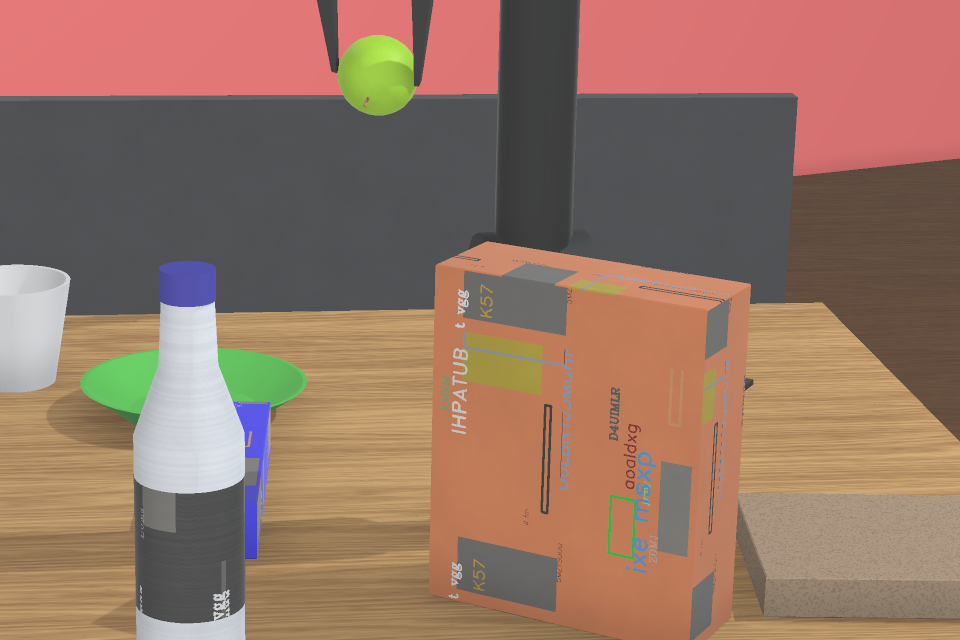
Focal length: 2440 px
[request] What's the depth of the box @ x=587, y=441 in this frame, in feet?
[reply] 4.6 ft
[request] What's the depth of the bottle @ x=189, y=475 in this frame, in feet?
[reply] 4.3 ft
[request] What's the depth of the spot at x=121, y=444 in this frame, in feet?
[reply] 5.6 ft
